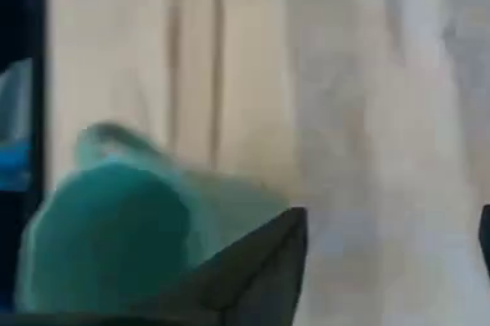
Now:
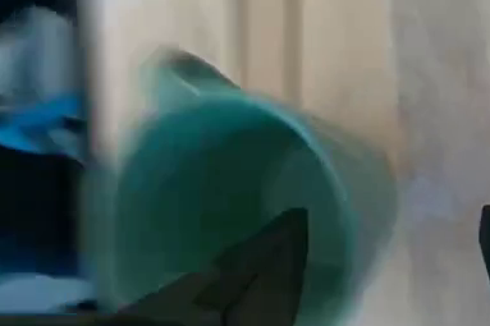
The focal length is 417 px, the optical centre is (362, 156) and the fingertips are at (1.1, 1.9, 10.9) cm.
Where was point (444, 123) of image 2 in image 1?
[332, 172]
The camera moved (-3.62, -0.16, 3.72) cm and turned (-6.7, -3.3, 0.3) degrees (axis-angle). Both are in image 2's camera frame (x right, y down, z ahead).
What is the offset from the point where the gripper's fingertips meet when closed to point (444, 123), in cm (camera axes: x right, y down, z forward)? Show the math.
Match in image 1: (332, 172)
Lens distortion: small
With the camera's turn undone = (332, 172) rotated by (6.7, 3.3, -0.3) degrees = (356, 123)
Parallax in x = 356 - 444 = -88 px
Pixels from centre = 356 - 362 = -6 px
Depth = (focal length * move right - pixels from centre * move ahead) / parallax = (417 * (-3.62) - (-6) * 3.72) / (-88) = (-1509.54 - (-22.32)) / (-88) = -1487.22 / (-88) = 16.9 cm
Right of the camera = (x - centre x) * depth / focal length = (444 - 362) * 16.9 / 417 = 3.3 cm
Down from the camera = (y - centre y) * depth / focal length = (123 - 156) * 16.9 / 417 = -1.3 cm
From the fingertips = (right, down, depth) - fingertips = (3.3, -1.3, 16.9) - (1.1, 1.9, 10.9) = (2.2, -3.2, 6.0) cm
Between the fingers? no
